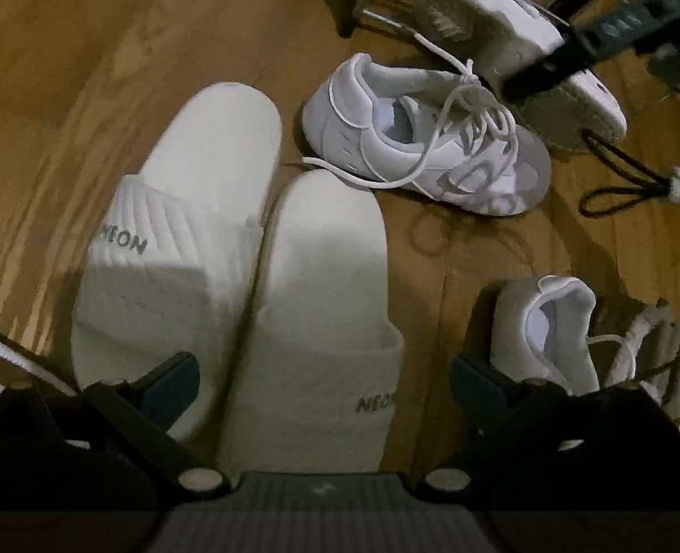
- Checking: how far is the spot at pixel column 342, row 502 from my camera right now (m)? Number only.
= 0.059
- Between the spot at pixel column 529, row 19 and the spot at pixel column 49, row 124, how far is it (m)? Number only.
= 0.451
- depth check: the spot at pixel column 49, row 124 vs the spot at pixel column 290, row 432, which is farther
= spot at pixel column 49, row 124
- What's the distance from my viewpoint to the spot at pixel column 255, row 109 (m)? Number only.
= 0.291
- Report the depth value at the spot at pixel column 318, row 17. (Unit: m) Number only.
= 0.377
- Give me the depth of the spot at pixel column 529, row 19. (Unit: m) Number only.
= 0.343
- From this vantage point, how far off is the spot at pixel column 420, row 276 (m)? Number only.
= 0.338
